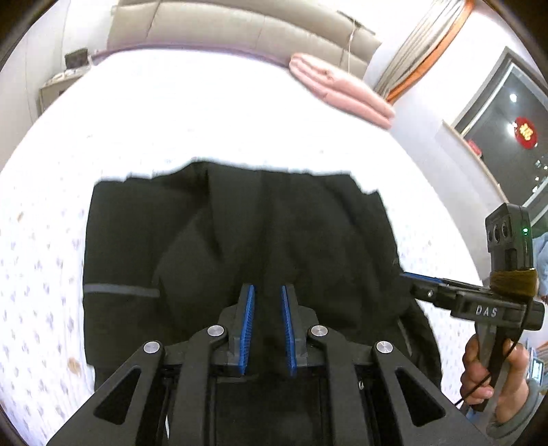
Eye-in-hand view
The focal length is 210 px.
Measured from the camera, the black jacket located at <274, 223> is 0.20 m away.
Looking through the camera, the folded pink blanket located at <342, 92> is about 0.82 m away.
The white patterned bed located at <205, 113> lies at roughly 0.43 m from the camera.
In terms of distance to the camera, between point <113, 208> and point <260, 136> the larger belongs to point <260, 136>.
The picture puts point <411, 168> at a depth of 0.86 m.
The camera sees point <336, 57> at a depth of 1.04 m.
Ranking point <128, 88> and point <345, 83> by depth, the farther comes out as point <345, 83>.
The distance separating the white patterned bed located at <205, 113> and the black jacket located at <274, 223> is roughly 0.40 m.
